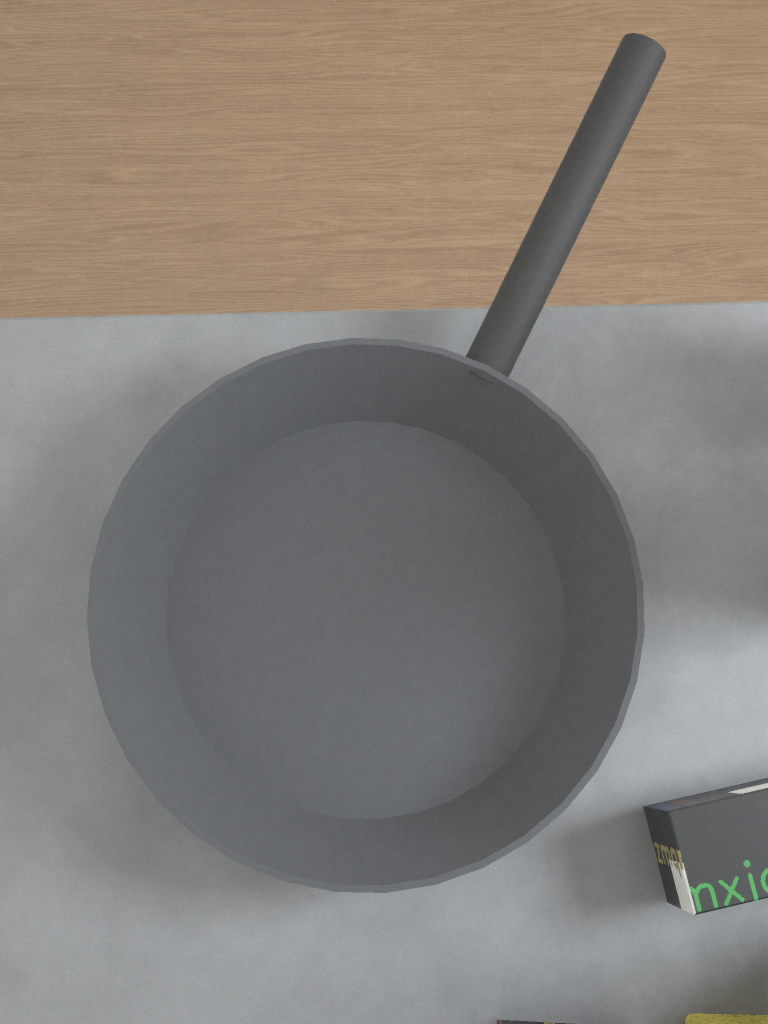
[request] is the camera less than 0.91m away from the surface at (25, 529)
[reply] Yes.
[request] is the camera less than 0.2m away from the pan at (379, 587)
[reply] No.
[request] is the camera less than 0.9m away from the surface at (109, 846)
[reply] Yes.
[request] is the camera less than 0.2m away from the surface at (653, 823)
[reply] No.
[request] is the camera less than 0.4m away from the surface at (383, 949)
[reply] No.
